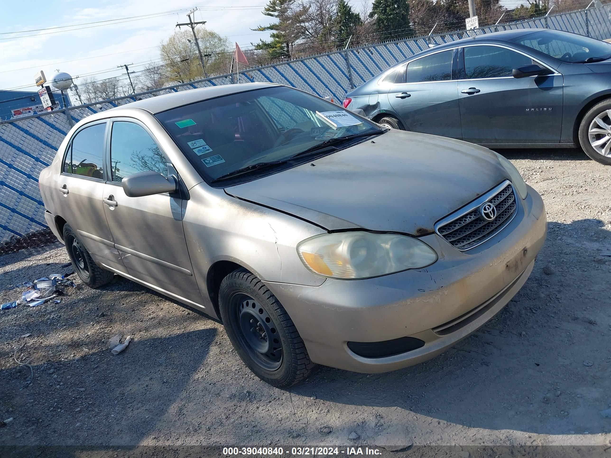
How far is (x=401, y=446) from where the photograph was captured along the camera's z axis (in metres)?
2.44

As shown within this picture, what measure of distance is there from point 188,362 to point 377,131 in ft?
7.43

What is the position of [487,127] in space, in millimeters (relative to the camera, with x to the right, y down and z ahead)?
(2311, -1289, 6371)

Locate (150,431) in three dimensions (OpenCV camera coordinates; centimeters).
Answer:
(-90, 118, 291)

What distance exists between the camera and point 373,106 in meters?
7.54

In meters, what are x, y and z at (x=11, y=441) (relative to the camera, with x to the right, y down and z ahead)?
(-1.80, 1.30, 3.07)

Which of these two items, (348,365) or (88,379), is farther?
(88,379)

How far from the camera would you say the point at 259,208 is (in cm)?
279

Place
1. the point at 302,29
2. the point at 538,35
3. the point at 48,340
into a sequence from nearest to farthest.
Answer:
1. the point at 48,340
2. the point at 538,35
3. the point at 302,29

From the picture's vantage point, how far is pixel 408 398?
9.09 ft

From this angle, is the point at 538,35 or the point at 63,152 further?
the point at 538,35

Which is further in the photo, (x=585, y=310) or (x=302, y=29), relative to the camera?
(x=302, y=29)

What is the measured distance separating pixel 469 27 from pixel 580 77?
1469cm

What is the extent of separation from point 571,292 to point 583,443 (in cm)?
140

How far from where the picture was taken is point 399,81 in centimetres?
727

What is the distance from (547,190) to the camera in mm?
5273

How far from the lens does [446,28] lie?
161 feet

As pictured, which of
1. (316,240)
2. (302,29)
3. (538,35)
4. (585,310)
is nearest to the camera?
(316,240)

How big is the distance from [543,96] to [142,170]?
15.1ft

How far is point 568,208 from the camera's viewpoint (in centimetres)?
474

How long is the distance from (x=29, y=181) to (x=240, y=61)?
4208mm

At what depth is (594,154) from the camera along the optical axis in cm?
558

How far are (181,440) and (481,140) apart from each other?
17.4ft
